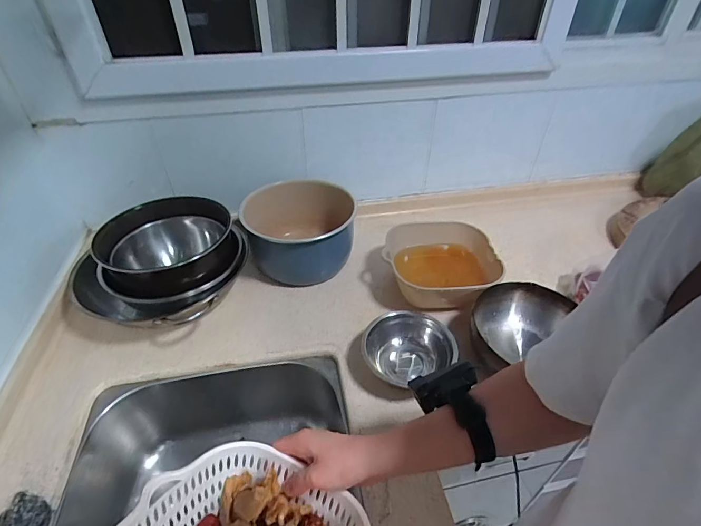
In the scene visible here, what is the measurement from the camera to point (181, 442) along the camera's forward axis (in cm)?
69.4

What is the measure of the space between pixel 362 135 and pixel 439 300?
0.45 meters

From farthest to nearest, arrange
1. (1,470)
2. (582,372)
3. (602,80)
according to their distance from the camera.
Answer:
(602,80) → (1,470) → (582,372)

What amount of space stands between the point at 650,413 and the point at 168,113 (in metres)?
0.88

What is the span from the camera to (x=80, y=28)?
630 millimetres

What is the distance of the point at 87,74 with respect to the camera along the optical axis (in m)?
0.68

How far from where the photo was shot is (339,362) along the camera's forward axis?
65.0cm

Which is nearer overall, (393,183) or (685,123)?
(393,183)

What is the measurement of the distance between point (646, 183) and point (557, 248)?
41.8 cm

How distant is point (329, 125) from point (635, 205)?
829mm

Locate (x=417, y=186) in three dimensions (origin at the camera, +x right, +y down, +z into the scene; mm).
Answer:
(181, -207, 1048)

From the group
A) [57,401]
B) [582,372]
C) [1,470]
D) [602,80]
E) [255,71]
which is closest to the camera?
[582,372]

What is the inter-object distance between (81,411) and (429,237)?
0.69 metres

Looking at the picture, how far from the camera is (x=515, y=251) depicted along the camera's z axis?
939 mm

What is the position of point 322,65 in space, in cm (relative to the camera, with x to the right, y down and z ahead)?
(-5.7, -40.5, 78.8)

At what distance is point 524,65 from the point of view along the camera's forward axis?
0.97 metres

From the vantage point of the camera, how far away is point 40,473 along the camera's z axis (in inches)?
19.96

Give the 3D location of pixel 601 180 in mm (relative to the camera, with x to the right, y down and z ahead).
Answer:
(776, -255, 1191)

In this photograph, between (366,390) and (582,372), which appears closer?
(582,372)

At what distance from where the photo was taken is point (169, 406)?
2.153ft

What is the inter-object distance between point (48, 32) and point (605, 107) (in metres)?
1.31

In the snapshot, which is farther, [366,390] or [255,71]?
[255,71]

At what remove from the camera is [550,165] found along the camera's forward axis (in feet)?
3.72
